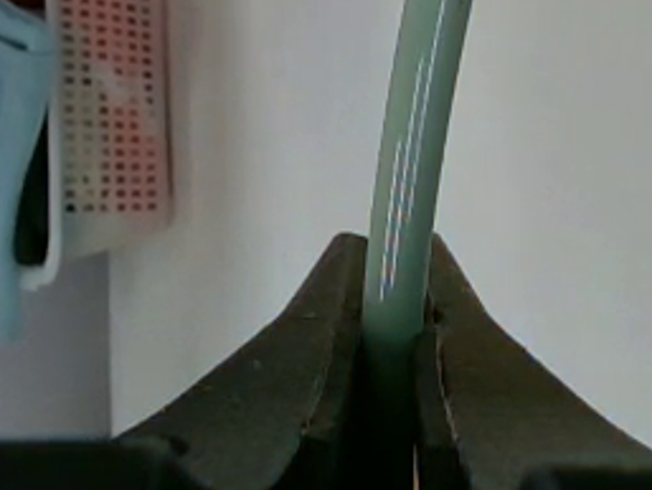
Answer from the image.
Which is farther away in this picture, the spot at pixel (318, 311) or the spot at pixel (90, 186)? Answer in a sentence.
The spot at pixel (90, 186) is farther.
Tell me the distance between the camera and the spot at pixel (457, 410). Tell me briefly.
Approximately 8.6cm.
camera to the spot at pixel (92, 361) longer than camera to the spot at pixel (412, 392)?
yep
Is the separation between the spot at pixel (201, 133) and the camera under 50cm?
nope
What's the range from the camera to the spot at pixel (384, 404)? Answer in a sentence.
That's 10.3cm.
